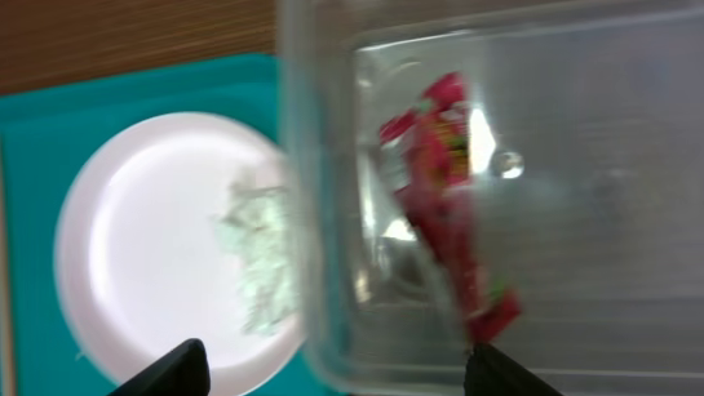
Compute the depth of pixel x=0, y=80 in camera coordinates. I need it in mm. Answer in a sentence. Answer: The camera is separated from pixel x=0, y=80 by 312 millimetres.
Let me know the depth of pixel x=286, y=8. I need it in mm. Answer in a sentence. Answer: The depth of pixel x=286, y=8 is 271 millimetres.
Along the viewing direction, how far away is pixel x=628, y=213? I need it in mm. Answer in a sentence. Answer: The z-distance from the camera to pixel x=628, y=213 is 232 millimetres.
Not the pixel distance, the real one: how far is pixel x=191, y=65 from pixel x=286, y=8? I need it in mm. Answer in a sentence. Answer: The direct distance between pixel x=191, y=65 and pixel x=286, y=8 works out to 71 millimetres.
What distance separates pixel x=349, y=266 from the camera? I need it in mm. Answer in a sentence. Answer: Pixel x=349, y=266 lies at roughly 253 millimetres from the camera.
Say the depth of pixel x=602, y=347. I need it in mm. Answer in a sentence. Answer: Relative to the camera, pixel x=602, y=347 sits at a depth of 229 millimetres.
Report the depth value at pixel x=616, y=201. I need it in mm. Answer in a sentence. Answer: The depth of pixel x=616, y=201 is 233 millimetres.
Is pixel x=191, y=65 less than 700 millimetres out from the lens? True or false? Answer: true
